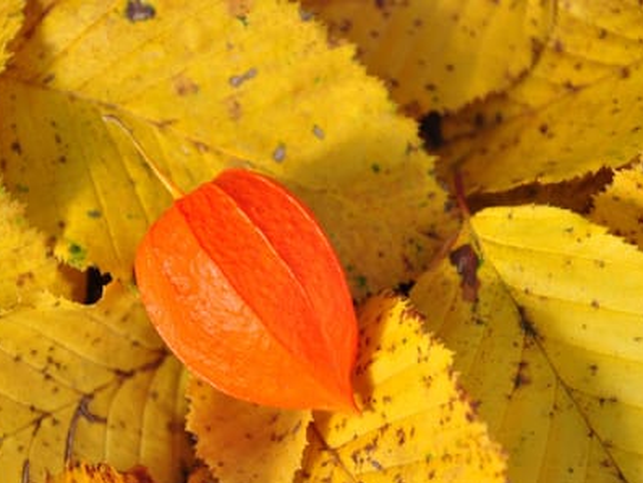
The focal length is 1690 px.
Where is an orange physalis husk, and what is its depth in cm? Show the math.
Location: (251, 294)
Edge pixels: (180, 198), (337, 409)
Span in pixels = sqrt((337 - 180)**2 + (409 - 198)**2) = 263 px
True span ~ 4.8 cm
Depth = focal length * true span / span in pixels = 1690 * 4.8 / 263 = 30.8 cm
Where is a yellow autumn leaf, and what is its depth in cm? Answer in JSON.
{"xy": [246, 446], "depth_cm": 32.3}
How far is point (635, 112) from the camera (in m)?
0.345
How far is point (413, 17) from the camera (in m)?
0.367
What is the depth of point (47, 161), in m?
0.342
